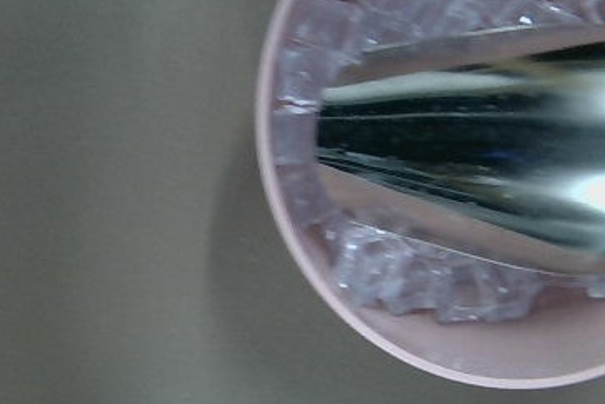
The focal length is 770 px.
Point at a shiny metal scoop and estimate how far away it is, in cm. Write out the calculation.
Location: (569, 147)
Opposite edges: (555, 30), (555, 271)
Size in the image = 271 − 30 = 241 px
Actual size ≈ 8.9 cm
Distance from the camera = focal length × actual size ÷ size in the image = 770 × 8.9 ÷ 241 = 28.4 cm
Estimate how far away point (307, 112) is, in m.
0.285
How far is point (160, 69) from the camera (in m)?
0.356
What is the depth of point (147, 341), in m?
0.358
